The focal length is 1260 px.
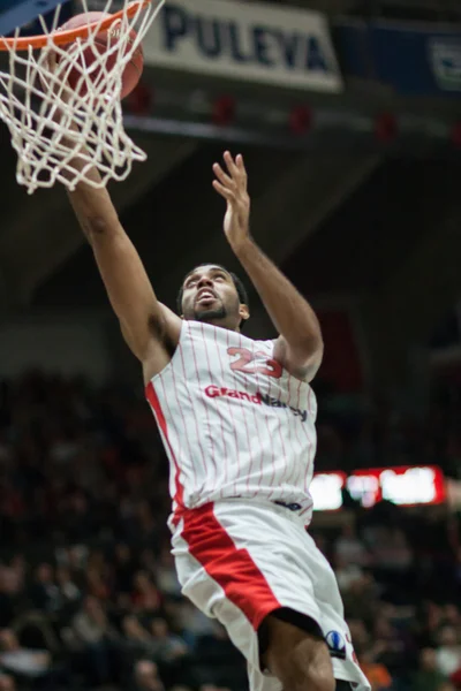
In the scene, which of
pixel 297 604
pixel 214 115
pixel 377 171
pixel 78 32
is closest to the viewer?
pixel 297 604

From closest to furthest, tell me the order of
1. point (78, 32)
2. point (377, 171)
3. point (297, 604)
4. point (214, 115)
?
point (297, 604) < point (78, 32) < point (214, 115) < point (377, 171)

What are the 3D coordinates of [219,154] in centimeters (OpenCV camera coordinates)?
(-15, -259, 1711)

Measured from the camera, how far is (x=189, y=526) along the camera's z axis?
4066mm

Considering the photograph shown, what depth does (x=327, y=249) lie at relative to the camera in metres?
20.0

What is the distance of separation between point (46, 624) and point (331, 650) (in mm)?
6609

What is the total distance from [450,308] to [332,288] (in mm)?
1985

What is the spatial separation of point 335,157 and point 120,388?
4.48 meters

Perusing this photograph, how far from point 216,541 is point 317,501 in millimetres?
13622

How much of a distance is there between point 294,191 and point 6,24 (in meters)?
13.9

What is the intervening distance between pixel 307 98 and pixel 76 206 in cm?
934

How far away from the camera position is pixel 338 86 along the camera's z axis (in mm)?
13289

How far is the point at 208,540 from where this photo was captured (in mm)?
4004

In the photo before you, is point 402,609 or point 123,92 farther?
point 402,609

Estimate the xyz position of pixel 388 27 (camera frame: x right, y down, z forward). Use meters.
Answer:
(1.72, -3.45, 13.65)

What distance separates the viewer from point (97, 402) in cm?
1633

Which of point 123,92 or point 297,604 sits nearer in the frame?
point 297,604

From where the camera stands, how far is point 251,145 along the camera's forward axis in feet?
56.4

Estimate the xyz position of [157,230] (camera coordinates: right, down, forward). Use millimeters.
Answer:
(-1056, -1654, 18188)

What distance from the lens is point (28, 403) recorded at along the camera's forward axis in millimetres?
15461

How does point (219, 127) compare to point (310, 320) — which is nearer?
point (310, 320)

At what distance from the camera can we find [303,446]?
13.8ft

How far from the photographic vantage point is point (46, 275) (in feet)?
57.6
